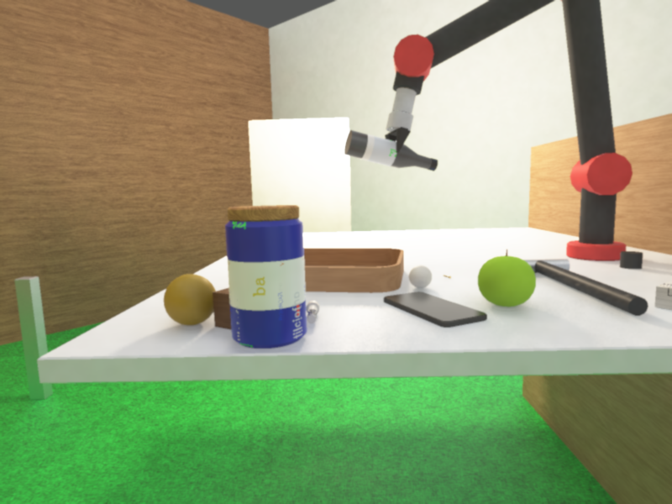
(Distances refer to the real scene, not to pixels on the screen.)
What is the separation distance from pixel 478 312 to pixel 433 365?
0.137 meters

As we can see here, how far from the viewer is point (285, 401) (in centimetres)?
190.8

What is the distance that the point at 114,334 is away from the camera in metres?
0.533

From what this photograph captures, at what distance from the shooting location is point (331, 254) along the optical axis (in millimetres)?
975

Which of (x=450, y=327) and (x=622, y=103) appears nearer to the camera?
(x=450, y=327)

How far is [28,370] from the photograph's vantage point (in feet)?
6.452

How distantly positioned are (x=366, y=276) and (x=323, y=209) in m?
1.493

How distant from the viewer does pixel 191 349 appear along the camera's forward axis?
0.476 meters

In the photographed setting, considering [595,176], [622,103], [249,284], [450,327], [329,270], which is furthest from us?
[622,103]

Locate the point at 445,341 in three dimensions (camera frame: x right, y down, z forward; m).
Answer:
(0.122, 0.099, 0.479)

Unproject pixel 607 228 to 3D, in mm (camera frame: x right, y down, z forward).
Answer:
(610, -54, 967)

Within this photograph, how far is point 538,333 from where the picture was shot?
49.8 cm

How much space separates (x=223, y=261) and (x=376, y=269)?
1.725 feet

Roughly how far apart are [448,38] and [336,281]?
0.647 m

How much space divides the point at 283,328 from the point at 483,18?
86.8 centimetres

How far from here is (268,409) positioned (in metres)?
1.845

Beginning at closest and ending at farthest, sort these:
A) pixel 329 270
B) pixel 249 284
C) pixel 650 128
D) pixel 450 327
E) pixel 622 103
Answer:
pixel 249 284
pixel 450 327
pixel 329 270
pixel 650 128
pixel 622 103

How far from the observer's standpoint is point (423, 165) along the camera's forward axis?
1061mm

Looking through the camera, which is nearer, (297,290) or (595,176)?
(297,290)

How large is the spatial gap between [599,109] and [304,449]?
1.374m

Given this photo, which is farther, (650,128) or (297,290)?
(650,128)

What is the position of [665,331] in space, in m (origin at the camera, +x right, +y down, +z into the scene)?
(0.377, 0.091, 0.492)

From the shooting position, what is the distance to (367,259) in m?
0.961
